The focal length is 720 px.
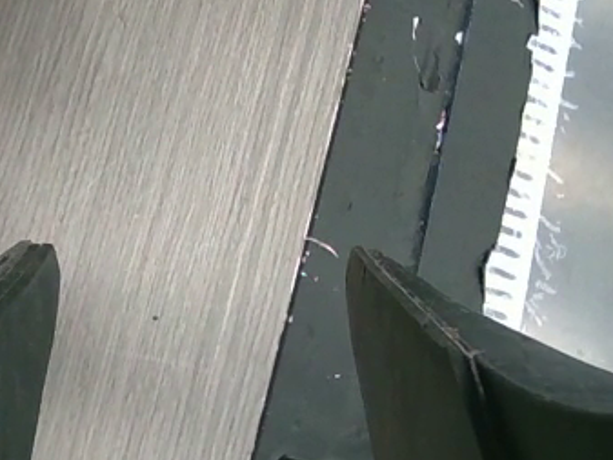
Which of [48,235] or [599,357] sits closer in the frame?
[48,235]

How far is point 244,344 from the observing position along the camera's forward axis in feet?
1.114

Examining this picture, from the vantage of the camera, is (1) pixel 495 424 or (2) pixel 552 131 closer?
(1) pixel 495 424

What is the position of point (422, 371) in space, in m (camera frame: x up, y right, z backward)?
(-0.020, 0.016, -0.104)

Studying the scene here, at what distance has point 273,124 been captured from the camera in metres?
0.352

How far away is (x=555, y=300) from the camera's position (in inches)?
15.98

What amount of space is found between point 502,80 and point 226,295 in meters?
0.196

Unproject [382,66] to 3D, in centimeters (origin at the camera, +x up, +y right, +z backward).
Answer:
(8.6, 3.9, -37.8)

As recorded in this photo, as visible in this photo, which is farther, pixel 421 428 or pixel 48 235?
pixel 48 235

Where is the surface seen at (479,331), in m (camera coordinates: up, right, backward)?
(-0.014, 0.023, -0.102)

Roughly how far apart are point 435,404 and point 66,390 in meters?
0.245

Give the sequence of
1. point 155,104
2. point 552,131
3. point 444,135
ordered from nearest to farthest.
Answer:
point 155,104, point 444,135, point 552,131

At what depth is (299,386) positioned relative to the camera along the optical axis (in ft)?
1.142

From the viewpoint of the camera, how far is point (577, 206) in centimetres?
41.7

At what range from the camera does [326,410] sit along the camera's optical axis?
35.3 centimetres

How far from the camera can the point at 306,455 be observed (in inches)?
13.69

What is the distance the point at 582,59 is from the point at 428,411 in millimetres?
375

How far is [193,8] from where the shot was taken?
339 mm

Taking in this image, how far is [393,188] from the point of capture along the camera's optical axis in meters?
0.375

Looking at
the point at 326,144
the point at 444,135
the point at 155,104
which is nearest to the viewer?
the point at 155,104

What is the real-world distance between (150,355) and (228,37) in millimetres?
157

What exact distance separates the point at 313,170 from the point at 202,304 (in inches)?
3.41

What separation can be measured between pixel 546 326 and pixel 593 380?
0.332 meters
